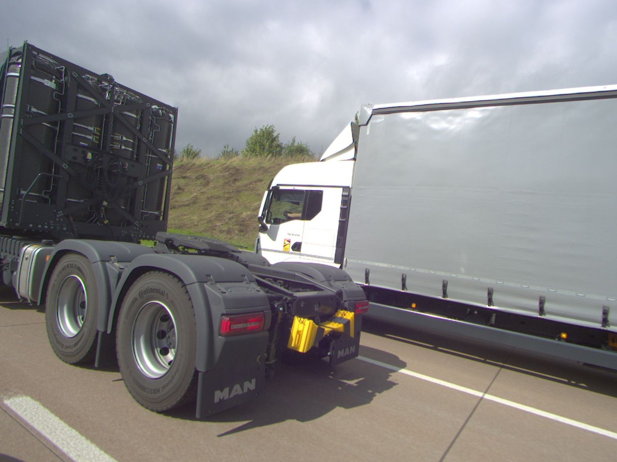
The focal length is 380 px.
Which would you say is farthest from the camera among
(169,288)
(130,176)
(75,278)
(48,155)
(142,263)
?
(130,176)

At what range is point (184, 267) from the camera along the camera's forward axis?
10.7ft

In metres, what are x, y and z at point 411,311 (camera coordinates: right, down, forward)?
(1.02, 0.77, 3.66)

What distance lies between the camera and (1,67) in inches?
224

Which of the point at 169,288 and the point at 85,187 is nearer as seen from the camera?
the point at 169,288

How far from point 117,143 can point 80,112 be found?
0.57 meters

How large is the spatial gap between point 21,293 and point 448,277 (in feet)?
18.3

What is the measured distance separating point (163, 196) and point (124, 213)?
0.76 m

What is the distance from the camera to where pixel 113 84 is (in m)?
5.10

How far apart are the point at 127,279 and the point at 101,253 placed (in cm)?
206

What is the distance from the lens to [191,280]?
313 cm

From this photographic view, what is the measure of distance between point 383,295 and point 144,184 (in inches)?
139

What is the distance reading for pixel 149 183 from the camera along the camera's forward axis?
5628mm

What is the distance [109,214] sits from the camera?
505 cm

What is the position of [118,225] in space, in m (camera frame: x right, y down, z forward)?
(-2.51, -0.06, 5.25)

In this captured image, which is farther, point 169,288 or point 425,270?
point 425,270

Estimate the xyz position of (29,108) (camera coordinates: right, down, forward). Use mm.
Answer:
(-3394, -1436, 4920)

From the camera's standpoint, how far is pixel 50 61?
463 centimetres

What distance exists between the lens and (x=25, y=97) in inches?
193

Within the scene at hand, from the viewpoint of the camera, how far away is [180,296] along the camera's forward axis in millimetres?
2956

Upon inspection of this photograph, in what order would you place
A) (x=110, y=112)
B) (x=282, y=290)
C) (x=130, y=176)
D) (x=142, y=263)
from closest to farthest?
(x=282, y=290) → (x=142, y=263) → (x=110, y=112) → (x=130, y=176)

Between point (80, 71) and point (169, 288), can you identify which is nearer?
point (169, 288)

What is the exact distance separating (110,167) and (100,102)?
2.49ft
